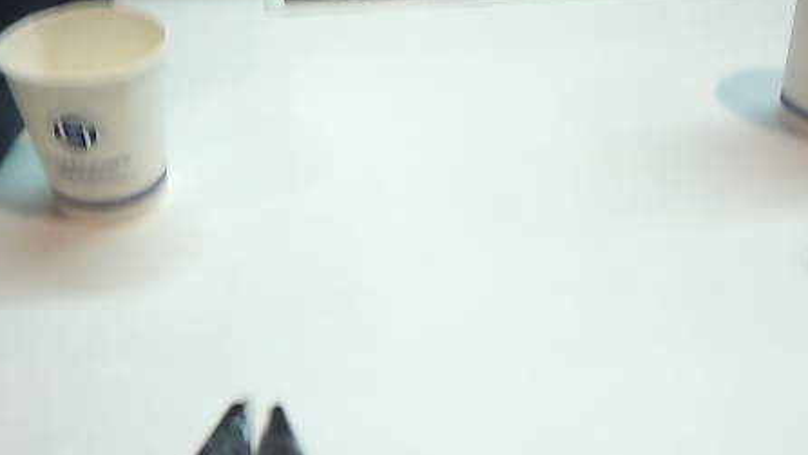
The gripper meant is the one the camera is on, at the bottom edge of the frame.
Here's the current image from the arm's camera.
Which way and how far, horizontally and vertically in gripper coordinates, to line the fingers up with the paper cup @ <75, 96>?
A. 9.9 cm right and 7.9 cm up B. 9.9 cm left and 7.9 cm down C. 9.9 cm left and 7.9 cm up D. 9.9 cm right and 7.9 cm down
B
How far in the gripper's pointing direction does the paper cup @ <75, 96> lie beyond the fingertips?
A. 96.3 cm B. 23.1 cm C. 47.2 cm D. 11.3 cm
B
